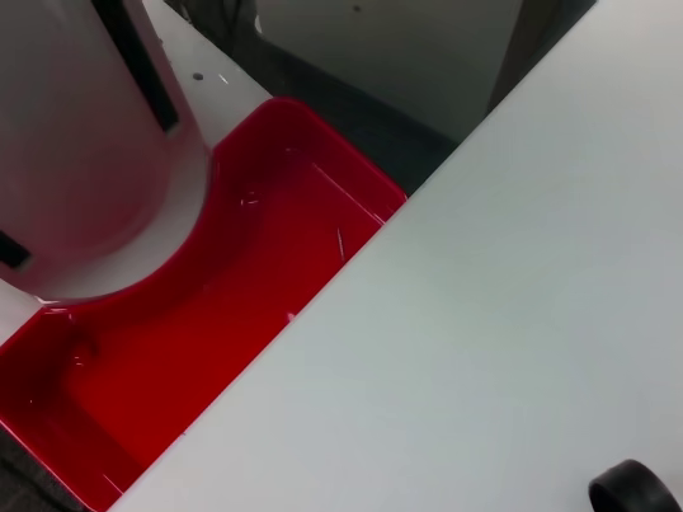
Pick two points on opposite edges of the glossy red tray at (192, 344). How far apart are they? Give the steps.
Real size ~ 36.9 cm
Opposite edges: (30, 452), (339, 136)
Size in pixels = sqrt((339 - 30)**2 + (452 - 136)**2) = 442 px
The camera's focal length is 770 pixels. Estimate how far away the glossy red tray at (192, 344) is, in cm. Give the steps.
Depth = focal length * real size / size in pixels = 770 * 36.9 / 442 = 64.3 cm
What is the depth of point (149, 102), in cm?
53.0
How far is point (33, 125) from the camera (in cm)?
46.3
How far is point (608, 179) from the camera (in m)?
0.226
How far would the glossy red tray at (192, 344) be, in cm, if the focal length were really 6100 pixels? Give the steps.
Depth = focal length * real size / size in pixels = 6100 * 36.9 / 442 = 509.3 cm
